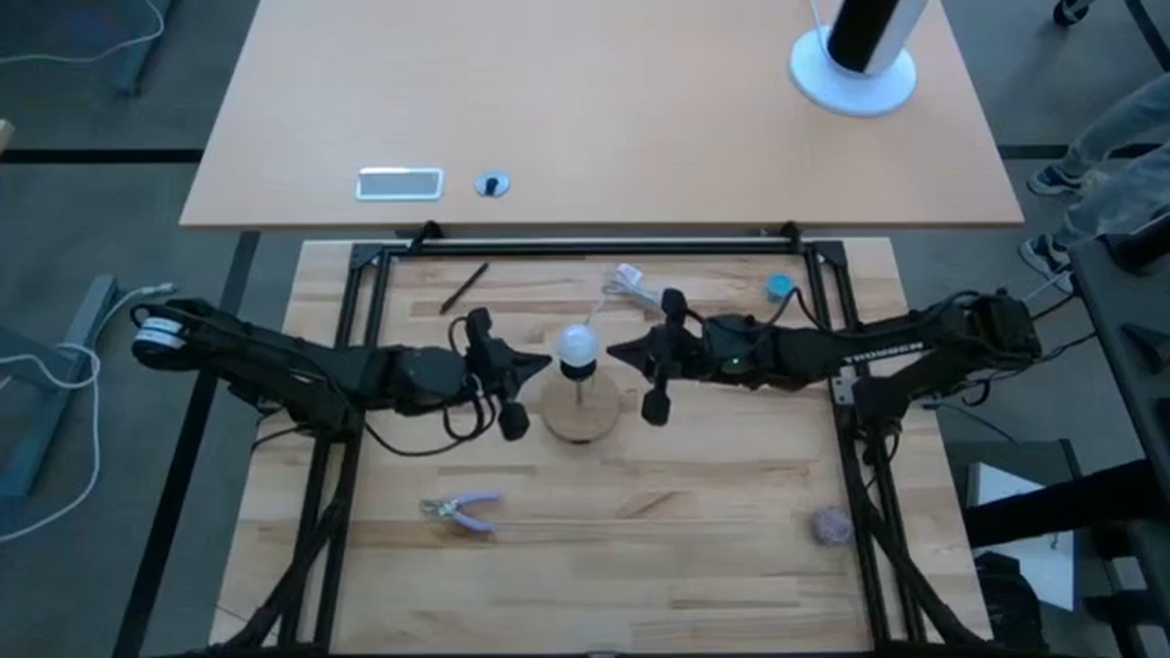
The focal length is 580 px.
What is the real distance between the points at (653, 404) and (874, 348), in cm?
27.8
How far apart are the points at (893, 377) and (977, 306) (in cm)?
18.2
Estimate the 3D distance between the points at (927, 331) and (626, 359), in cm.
37.3
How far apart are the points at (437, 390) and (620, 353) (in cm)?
27.2
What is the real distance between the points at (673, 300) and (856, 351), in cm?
24.1
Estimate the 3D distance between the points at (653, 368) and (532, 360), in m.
0.17
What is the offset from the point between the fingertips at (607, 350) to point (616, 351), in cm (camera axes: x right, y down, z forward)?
1.3, 0.2, -1.4
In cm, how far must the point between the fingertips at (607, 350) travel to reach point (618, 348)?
2.1
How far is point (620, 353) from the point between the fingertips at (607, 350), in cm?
2.6
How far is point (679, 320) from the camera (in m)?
0.83
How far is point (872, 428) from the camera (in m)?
0.91
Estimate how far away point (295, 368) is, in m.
0.70
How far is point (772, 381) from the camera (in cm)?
73.2
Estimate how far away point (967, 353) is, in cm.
68.2
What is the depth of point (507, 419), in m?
0.77
